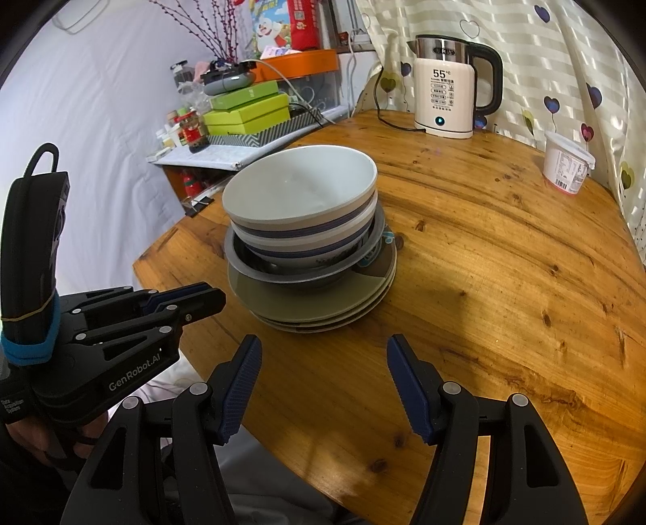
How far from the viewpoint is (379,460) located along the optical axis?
0.125 metres

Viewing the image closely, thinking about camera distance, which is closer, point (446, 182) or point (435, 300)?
point (435, 300)

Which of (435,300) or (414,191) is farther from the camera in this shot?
(414,191)

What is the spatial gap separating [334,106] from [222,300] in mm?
802

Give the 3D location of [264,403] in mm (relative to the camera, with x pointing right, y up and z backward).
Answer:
(-44, -97, -164)

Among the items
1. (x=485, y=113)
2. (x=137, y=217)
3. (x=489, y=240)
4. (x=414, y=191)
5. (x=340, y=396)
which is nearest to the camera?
(x=340, y=396)

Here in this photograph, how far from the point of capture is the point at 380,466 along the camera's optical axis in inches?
4.82

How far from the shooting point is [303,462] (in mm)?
132

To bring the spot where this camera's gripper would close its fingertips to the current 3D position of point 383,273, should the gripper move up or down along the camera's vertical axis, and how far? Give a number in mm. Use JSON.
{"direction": "up", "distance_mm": 37}

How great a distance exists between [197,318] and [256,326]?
6.8 centimetres

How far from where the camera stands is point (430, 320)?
0.609 feet

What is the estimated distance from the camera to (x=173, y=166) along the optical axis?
90.9 centimetres

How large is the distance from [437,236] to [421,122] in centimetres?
37.7

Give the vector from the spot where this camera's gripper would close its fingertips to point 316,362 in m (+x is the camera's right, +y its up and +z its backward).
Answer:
(-0.006, -0.031, -0.052)

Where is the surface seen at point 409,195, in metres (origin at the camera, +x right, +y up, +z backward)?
(0.113, 0.103, -0.299)

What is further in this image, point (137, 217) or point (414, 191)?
point (137, 217)

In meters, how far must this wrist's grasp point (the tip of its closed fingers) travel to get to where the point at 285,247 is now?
0.059

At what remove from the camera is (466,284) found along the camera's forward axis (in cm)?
20.1

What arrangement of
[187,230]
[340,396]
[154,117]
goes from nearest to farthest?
1. [340,396]
2. [187,230]
3. [154,117]

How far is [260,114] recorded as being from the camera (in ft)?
1.671

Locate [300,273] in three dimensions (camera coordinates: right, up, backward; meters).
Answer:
(-0.014, 0.000, -0.158)

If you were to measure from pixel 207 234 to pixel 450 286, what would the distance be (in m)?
0.306

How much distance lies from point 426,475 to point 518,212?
0.324 metres

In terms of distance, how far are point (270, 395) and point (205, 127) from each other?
2.639ft

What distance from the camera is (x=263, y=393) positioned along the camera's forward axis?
0.557 feet

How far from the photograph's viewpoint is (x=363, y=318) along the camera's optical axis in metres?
0.199

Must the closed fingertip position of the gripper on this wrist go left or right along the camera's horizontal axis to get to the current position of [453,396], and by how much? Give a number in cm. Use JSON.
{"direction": "right", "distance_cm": 4.2}
